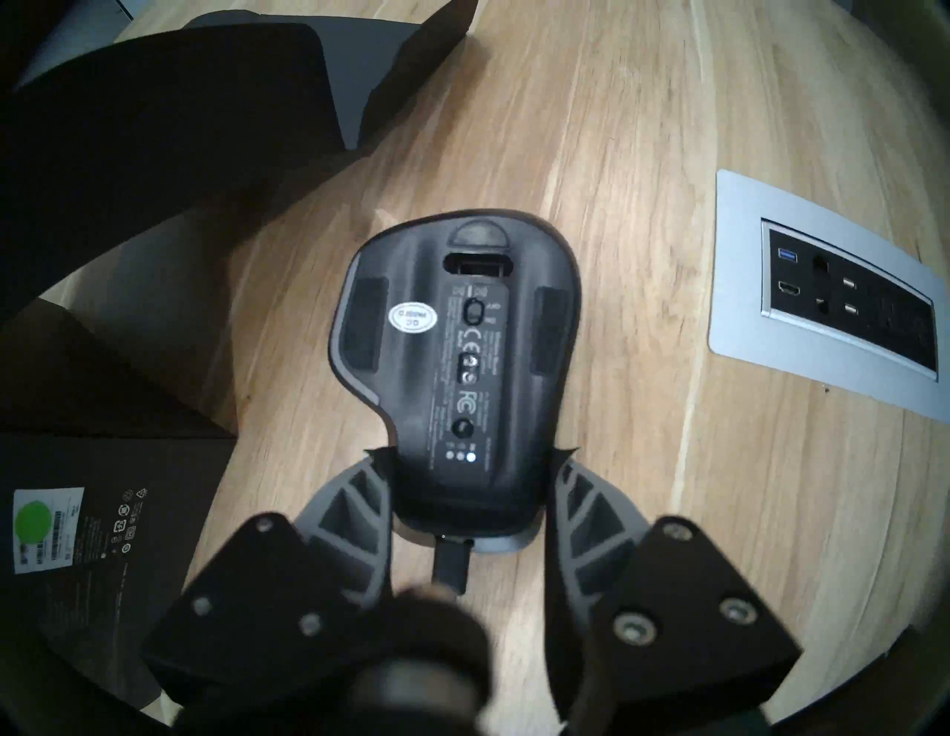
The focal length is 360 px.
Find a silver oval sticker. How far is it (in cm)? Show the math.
Position in the image: (410, 318)
Endpoints: (388, 317), (437, 317)
Apparent span = 437 - 388 = 49 px
Actual span ~ 1.6 cm
Depth = focal length * actual span / apparent span = 360 * 1.6 / 49 = 11.8 cm
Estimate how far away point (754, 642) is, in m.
0.043
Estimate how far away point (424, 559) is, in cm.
17.1
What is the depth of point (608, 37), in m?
0.228
